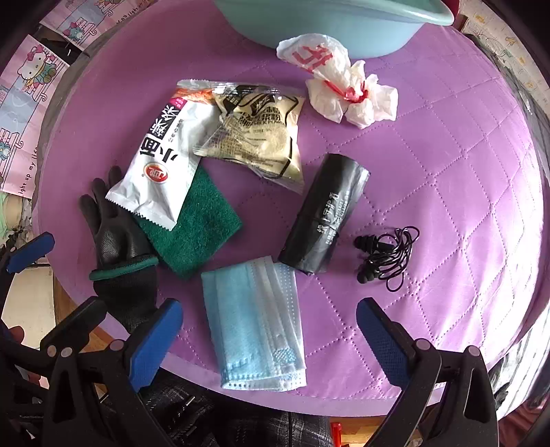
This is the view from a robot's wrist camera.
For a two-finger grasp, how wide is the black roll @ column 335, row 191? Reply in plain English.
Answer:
Side to side, the width of the black roll @ column 335, row 191 is about 2.9cm.
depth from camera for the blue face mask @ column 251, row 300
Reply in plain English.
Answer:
The camera is separated from the blue face mask @ column 251, row 300 by 12.0cm.
